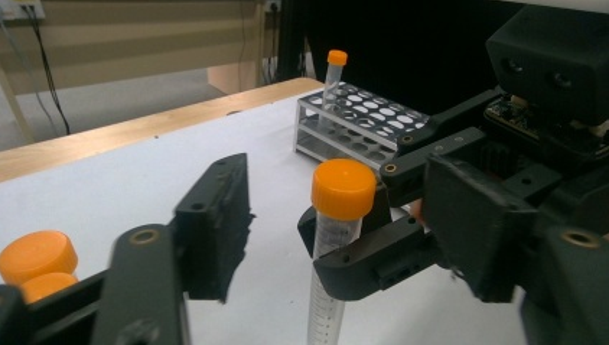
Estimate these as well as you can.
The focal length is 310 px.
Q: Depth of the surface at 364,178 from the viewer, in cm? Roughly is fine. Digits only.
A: 10
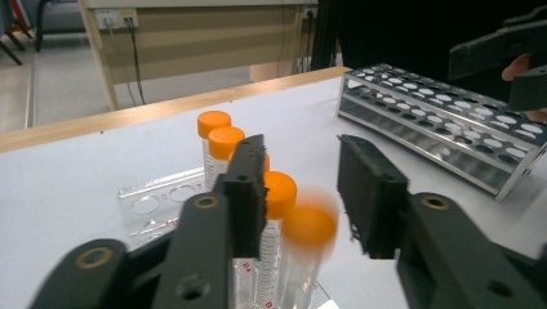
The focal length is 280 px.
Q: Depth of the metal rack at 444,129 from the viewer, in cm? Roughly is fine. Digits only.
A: 34
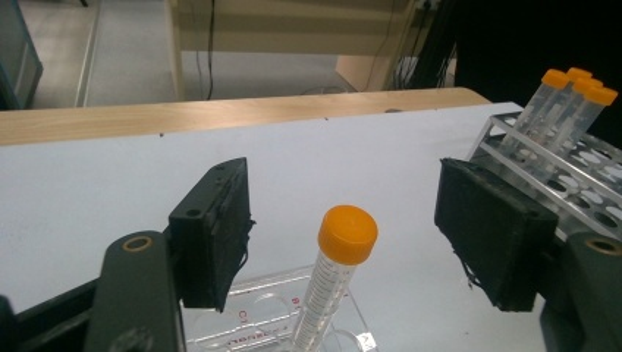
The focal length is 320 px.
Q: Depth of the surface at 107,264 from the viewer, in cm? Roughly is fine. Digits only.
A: 6
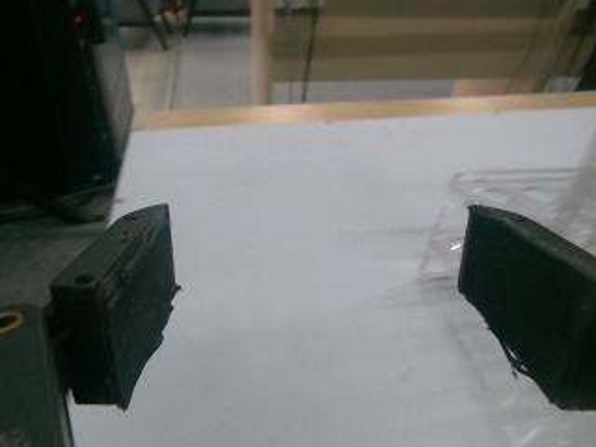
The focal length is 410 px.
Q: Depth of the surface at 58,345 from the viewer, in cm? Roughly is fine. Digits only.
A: 6
